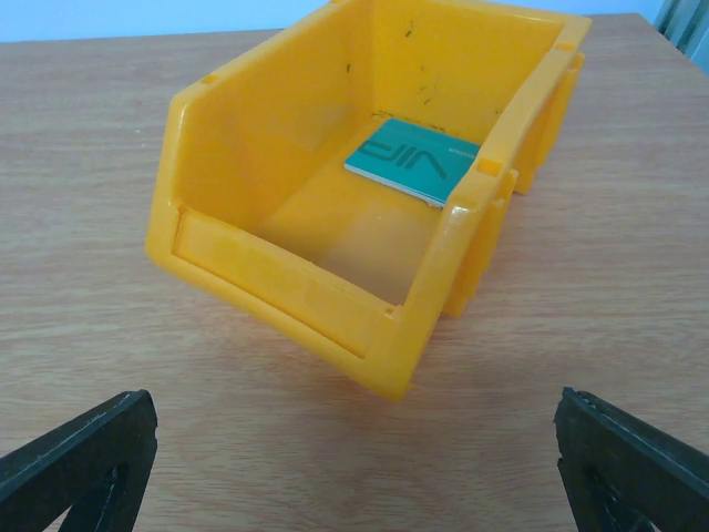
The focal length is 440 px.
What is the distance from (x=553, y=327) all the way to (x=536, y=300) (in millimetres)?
14

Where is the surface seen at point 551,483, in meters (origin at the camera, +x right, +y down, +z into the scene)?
(0.066, 0.073, 0.142)

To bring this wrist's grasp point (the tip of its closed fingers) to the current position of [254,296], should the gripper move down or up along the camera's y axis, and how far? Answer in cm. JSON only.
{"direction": "up", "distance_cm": 2.2}

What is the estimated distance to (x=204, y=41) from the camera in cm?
37.5

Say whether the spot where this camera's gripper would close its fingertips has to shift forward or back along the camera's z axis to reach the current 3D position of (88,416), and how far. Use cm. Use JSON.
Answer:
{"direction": "back", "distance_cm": 1.7}

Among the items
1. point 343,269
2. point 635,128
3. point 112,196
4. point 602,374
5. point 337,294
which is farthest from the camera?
point 635,128

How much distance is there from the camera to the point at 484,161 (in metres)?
0.129

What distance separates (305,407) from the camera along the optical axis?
16.2 cm

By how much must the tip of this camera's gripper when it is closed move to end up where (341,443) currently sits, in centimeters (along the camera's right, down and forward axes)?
(-0.4, 3.0, 5.8)

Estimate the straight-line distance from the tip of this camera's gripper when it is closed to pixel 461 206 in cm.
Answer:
6.3

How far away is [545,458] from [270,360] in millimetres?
106

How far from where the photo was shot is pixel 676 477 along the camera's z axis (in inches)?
2.38

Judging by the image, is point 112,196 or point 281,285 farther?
point 112,196

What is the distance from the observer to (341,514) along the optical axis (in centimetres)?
13.9

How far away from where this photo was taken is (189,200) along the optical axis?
17.3 cm

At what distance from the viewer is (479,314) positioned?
18.6 cm

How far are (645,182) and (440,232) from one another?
181 millimetres

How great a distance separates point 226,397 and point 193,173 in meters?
0.088

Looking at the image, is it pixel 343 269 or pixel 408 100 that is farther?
pixel 408 100

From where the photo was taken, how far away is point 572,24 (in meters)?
0.188

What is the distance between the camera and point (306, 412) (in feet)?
0.527

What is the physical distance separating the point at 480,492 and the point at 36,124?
34.8 cm

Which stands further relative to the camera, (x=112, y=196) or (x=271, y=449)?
(x=112, y=196)

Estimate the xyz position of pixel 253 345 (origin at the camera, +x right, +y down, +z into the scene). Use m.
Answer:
(-0.041, 0.034, 0.180)

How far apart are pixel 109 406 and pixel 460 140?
22.6 cm

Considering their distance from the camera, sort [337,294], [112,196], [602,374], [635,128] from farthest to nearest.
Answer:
[635,128], [112,196], [602,374], [337,294]

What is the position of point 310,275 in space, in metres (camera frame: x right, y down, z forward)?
(-0.013, 0.004, 0.145)
